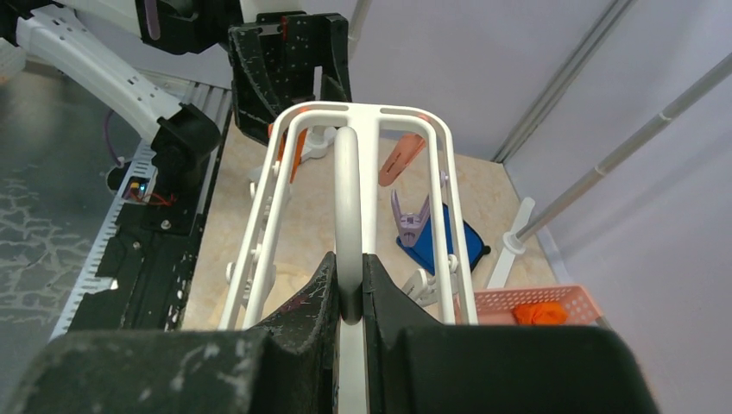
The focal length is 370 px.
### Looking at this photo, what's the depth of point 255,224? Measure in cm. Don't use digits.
twenty-three centimetres

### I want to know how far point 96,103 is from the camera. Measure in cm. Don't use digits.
sixty-eight centimetres

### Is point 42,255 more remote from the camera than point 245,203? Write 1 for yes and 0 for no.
0

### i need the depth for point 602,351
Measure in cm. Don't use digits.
three centimetres

